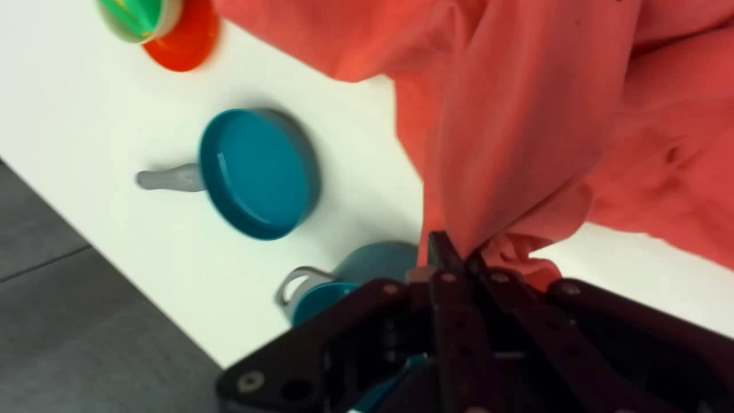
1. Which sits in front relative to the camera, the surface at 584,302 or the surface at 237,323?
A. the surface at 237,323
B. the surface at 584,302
B
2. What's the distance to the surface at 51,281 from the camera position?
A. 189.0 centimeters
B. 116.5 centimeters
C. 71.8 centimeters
C
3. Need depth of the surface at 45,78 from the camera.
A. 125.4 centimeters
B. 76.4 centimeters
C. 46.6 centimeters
C
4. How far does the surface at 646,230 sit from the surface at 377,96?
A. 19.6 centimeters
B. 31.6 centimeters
A
